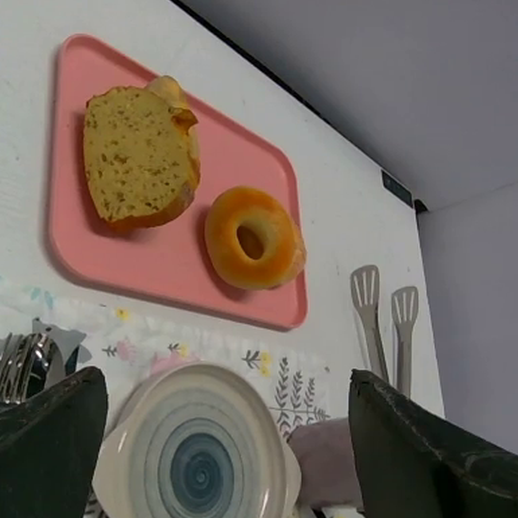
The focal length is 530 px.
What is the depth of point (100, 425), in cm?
14.2
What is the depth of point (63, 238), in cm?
39.6
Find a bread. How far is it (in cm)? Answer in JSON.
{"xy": [256, 246], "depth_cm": 50.0}
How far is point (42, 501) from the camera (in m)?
0.102
